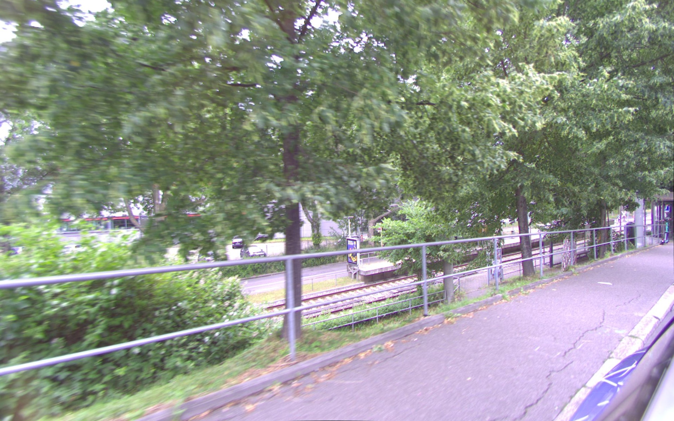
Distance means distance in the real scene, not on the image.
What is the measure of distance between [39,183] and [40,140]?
315mm

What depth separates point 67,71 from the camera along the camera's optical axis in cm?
243

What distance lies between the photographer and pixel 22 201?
2.32 meters

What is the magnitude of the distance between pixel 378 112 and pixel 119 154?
2.22 metres

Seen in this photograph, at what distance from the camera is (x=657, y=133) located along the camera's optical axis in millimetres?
7844

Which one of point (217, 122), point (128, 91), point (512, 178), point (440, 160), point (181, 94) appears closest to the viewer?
point (181, 94)

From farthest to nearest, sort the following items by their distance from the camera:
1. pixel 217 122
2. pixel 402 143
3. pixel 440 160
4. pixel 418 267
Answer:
pixel 418 267, pixel 402 143, pixel 440 160, pixel 217 122

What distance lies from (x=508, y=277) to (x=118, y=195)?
25.1 m

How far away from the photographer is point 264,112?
240 centimetres

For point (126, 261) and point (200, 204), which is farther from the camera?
point (126, 261)

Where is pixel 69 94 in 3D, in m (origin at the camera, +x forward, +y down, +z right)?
(2.45, -0.75, -1.84)

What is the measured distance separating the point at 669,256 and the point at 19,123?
50.5 feet

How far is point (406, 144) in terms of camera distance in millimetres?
4968

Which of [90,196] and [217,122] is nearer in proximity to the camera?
[90,196]

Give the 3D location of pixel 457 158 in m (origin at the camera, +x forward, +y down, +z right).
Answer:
(4.51, -0.60, 1.62)

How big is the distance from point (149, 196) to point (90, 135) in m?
0.63

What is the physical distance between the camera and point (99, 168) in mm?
2798

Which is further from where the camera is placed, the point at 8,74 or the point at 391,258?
the point at 391,258

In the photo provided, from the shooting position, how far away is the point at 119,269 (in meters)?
5.21

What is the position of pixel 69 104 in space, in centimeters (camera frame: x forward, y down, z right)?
(285, -80, -215)

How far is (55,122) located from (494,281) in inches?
935

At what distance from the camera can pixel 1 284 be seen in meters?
4.32

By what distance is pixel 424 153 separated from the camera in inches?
191
